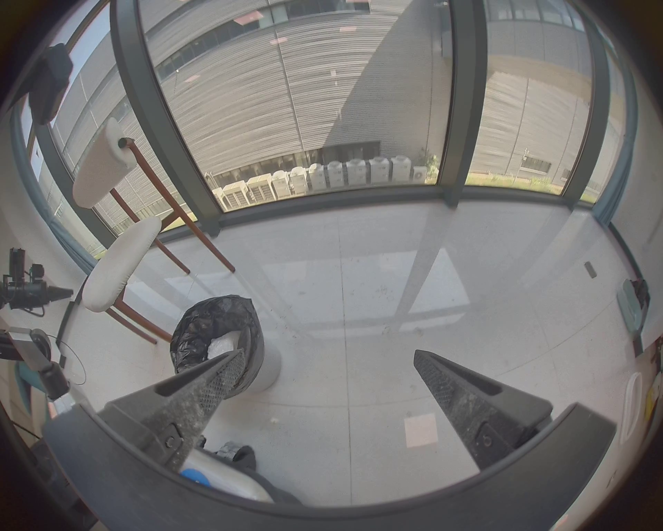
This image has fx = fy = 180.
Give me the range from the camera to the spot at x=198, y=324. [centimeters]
About 40.4 cm.
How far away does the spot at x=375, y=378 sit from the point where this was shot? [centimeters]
About 46.2 cm.
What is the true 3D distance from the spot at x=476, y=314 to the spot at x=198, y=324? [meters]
About 0.864 m.
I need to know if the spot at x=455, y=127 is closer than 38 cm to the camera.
No.
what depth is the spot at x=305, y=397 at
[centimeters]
About 45.8 cm.
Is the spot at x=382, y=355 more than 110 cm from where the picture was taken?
No.
